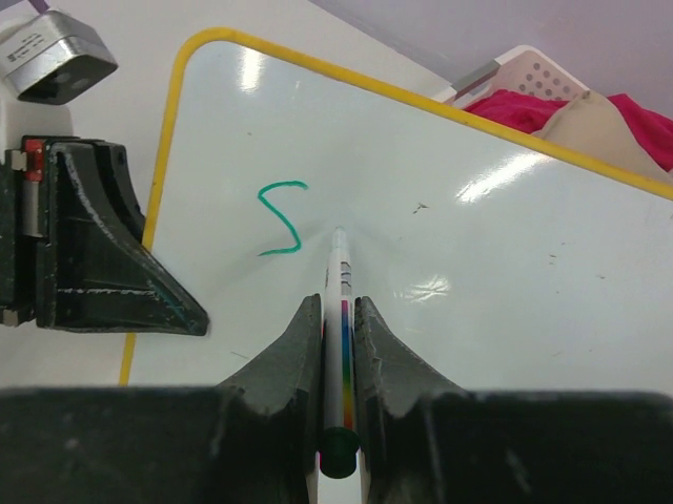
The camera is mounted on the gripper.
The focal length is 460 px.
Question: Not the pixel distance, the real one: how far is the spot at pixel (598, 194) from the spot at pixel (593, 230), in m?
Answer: approx. 0.018 m

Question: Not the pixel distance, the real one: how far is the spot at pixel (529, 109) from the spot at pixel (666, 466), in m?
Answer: approx. 0.502 m

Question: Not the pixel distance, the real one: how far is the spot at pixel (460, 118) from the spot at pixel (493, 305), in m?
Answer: approx. 0.093 m

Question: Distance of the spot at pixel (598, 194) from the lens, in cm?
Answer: approx. 21.1 cm

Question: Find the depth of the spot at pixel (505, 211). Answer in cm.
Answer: approx. 21.3 cm

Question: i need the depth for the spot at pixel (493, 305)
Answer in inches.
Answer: approx. 8.9 in

